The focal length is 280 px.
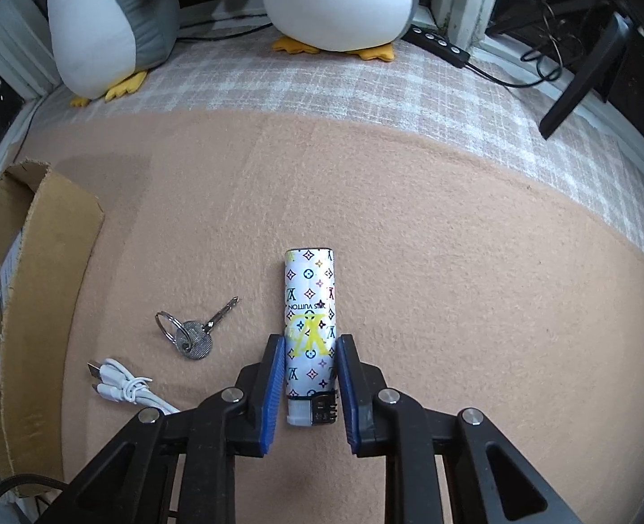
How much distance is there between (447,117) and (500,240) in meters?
0.096

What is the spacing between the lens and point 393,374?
122 mm

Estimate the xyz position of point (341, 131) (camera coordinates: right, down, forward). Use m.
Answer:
(0.013, -0.082, 0.161)

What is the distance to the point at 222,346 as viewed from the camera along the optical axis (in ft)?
0.425

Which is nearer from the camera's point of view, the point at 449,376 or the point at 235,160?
the point at 449,376

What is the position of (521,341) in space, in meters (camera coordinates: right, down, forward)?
(0.113, 0.043, 0.121)

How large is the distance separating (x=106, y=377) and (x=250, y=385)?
0.106m

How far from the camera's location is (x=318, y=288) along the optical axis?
4.81 inches

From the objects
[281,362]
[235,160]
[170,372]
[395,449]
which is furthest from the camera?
[235,160]

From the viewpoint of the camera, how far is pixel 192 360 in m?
0.128

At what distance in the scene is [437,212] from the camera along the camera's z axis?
0.143 m

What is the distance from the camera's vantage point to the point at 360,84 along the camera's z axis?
0.575ft

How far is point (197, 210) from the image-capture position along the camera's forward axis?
0.497 feet

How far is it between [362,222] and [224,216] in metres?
0.076

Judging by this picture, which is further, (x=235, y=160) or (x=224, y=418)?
(x=235, y=160)

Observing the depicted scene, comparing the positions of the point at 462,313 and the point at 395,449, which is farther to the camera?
the point at 462,313

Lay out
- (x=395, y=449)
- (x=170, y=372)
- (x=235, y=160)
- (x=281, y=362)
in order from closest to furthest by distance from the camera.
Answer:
(x=395, y=449)
(x=281, y=362)
(x=170, y=372)
(x=235, y=160)

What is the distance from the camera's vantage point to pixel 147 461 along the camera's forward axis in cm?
4.5

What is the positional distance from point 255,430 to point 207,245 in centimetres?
10.7

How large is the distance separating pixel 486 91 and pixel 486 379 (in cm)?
22.3

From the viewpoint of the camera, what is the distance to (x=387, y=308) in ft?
0.430

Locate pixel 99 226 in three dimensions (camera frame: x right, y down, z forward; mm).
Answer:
(-159, -28, 150)

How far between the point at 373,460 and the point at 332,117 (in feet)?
0.669
